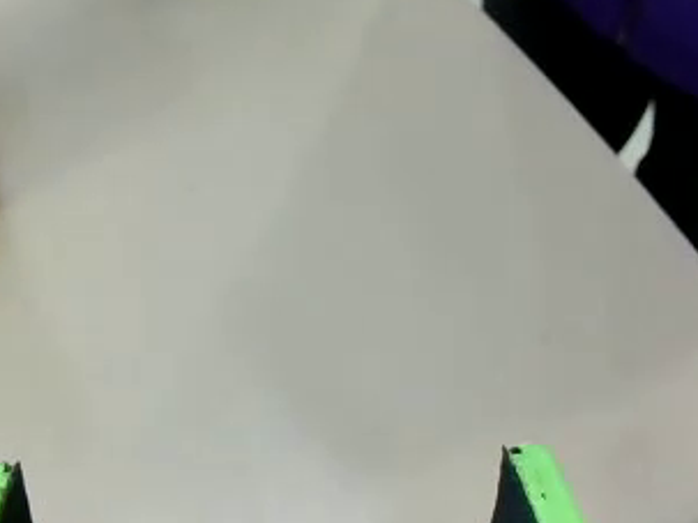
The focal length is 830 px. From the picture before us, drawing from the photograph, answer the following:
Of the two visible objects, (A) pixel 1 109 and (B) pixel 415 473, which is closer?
(B) pixel 415 473

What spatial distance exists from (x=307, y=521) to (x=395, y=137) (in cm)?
21.1

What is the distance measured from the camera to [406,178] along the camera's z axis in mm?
439

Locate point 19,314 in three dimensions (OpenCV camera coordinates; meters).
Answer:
(-0.167, 0.027, 0.407)

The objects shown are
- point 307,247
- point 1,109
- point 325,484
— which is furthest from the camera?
point 1,109

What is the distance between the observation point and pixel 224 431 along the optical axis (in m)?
0.373

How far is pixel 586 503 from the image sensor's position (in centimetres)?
35.0

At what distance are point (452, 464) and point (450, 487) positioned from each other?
0.011 m

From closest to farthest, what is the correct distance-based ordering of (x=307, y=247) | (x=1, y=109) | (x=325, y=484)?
(x=325, y=484), (x=307, y=247), (x=1, y=109)

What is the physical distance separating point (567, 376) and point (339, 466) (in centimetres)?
11.3

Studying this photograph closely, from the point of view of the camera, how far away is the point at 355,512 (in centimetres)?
35.2

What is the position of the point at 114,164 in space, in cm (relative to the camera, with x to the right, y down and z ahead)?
(-13.0, -5.4, 45.3)

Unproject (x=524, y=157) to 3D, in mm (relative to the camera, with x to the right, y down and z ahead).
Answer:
(95, -55, 444)

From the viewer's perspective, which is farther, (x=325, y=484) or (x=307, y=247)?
(x=307, y=247)

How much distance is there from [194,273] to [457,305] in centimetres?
13.1

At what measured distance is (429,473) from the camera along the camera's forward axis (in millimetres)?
360

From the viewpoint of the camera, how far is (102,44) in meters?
0.503

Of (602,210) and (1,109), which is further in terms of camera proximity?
(1,109)

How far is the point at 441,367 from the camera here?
15.16 inches

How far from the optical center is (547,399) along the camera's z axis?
376 millimetres

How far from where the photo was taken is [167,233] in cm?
42.7

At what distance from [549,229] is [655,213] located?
0.197ft

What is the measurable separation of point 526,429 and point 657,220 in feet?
0.446
